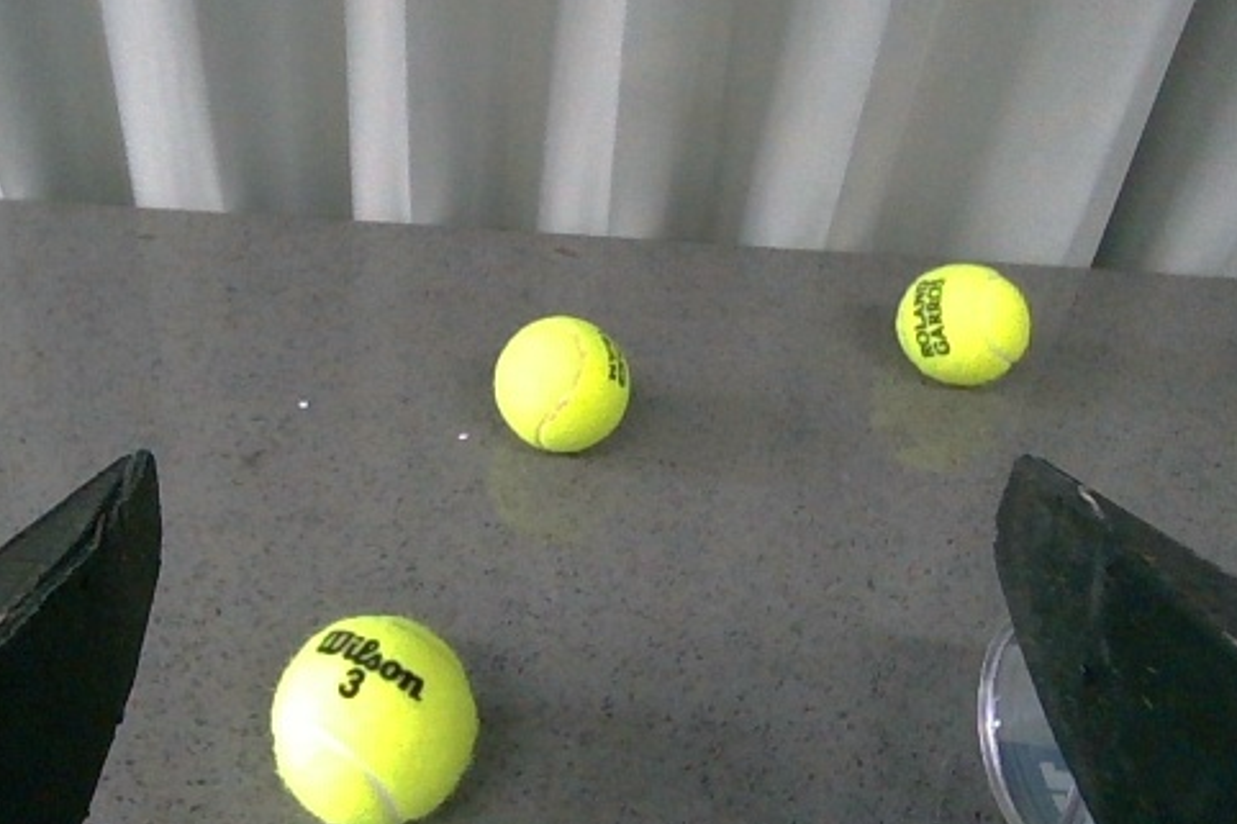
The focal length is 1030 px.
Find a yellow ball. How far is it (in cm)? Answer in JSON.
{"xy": [370, 704], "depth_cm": 32.6}
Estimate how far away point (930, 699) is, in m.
0.407
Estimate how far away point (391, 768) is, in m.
0.322
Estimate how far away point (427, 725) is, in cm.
33.1
